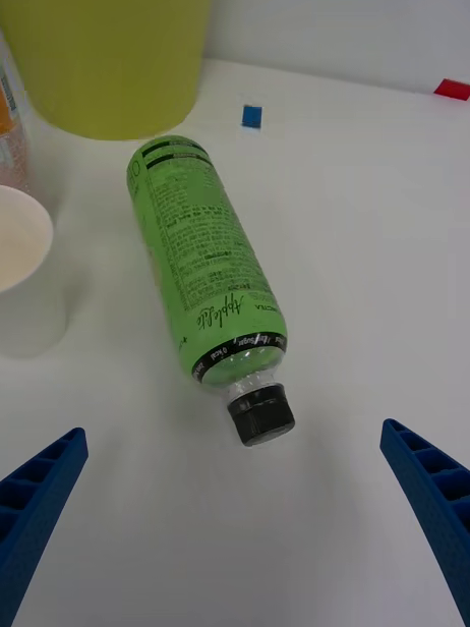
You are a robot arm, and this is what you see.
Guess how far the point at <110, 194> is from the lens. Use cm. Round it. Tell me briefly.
Relative to the camera, the point at <110, 194> sits at a depth of 32 cm.
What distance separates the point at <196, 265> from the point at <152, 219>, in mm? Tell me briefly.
The point at <196, 265> and the point at <152, 219> are 52 mm apart.
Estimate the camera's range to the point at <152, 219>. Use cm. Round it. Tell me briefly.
Along the camera's viewing axis, the point at <152, 219> is 25 cm out.
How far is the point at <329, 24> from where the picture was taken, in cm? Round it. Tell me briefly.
Measured from the camera, the point at <329, 24> is 43 cm away.
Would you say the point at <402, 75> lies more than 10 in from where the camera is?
Yes.
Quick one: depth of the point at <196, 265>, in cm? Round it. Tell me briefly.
In camera coordinates, the point at <196, 265> has a depth of 22 cm.
